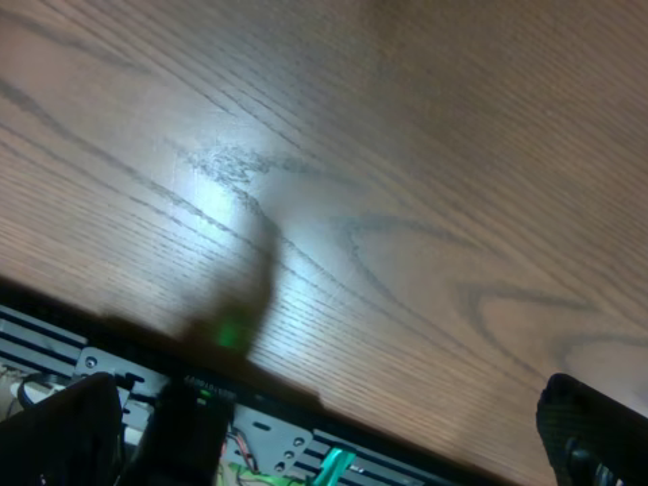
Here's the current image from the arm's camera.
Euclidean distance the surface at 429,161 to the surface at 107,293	26.4 cm
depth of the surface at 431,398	39.2 cm
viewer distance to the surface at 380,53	26.4 cm
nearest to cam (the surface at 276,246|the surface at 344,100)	The surface at 344,100
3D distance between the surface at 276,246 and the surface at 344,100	11.4 cm
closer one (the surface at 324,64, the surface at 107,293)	The surface at 324,64
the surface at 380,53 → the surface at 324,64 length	3.4 cm
